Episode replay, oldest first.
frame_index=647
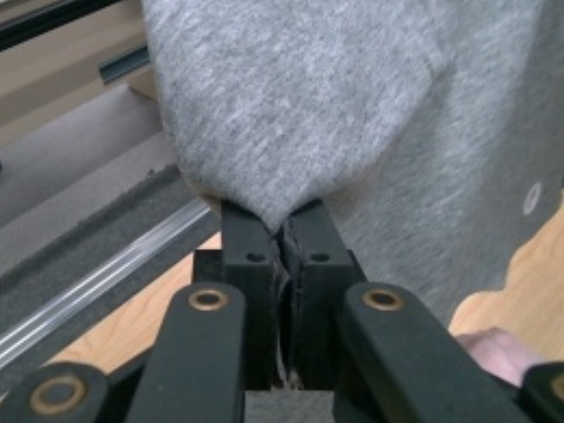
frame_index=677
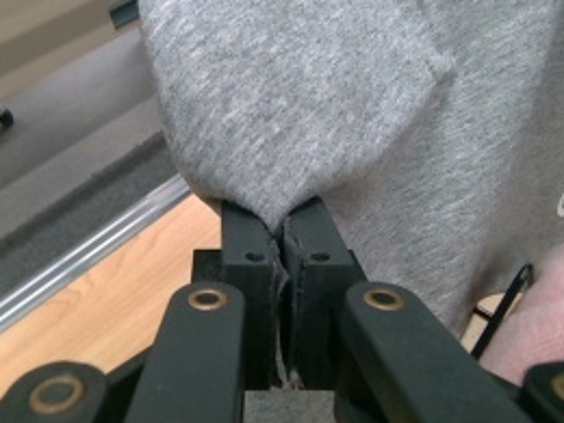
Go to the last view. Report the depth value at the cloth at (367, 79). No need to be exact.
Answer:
119 mm from the camera.
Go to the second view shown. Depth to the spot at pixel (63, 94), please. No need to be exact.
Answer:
Approximately 1689 mm.
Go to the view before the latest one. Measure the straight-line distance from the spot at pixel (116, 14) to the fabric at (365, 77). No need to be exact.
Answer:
Estimated: 1392 mm.
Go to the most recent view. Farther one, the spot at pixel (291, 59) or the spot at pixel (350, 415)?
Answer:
I'd go with the spot at pixel (291, 59).
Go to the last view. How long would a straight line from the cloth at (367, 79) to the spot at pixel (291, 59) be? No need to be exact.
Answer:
I'd say 23 mm.
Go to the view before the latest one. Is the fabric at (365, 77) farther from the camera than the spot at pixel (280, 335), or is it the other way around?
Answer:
Looks like the fabric at (365, 77).
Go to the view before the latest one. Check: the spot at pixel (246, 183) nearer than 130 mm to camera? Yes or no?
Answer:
Yes.
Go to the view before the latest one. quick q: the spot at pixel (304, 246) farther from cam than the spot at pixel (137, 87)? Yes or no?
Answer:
No.
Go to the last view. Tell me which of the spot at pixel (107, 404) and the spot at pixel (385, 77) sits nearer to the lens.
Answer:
Looks like the spot at pixel (107, 404).
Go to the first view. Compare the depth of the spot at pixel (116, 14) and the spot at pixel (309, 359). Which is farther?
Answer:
Probably the spot at pixel (116, 14).
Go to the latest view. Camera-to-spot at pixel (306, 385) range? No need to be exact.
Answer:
Somewhere near 90 mm.
